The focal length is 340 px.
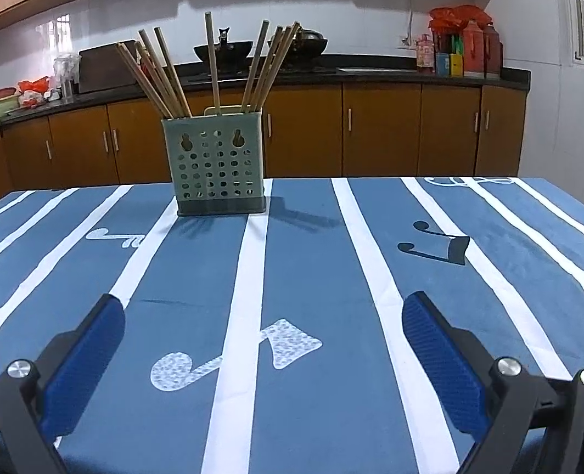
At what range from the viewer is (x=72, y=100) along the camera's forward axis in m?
1.455

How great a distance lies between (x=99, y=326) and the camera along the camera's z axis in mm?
91

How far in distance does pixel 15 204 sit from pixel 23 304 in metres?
0.388

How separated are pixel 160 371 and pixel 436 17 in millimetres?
2326

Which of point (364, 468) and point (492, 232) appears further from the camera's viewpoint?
point (492, 232)

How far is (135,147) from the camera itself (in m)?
1.477

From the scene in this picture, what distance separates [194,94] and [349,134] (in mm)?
758

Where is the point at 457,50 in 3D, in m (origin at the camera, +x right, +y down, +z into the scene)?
(1.082, -1.142, 1.714)

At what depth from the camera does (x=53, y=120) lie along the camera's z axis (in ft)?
4.404

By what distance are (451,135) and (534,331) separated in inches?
63.25

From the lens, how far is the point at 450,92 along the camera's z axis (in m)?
1.481

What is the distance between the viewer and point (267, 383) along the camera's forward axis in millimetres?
229

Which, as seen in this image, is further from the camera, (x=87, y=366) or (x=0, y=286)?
(x=0, y=286)

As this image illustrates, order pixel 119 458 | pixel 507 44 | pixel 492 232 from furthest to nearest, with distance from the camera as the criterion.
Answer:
pixel 507 44 > pixel 492 232 > pixel 119 458

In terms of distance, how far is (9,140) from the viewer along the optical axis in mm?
1343

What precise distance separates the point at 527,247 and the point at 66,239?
24.99 inches

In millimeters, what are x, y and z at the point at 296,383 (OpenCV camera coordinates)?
(5, 106, 229)

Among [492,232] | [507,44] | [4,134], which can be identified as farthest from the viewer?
[507,44]

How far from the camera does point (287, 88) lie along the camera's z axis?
55.97 inches

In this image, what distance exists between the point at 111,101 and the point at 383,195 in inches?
55.98

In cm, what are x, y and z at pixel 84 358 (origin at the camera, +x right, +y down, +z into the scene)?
(-5.8, 3.6, 7.9)

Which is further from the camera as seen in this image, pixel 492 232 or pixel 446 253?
pixel 492 232

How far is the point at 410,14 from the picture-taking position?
174.6 centimetres
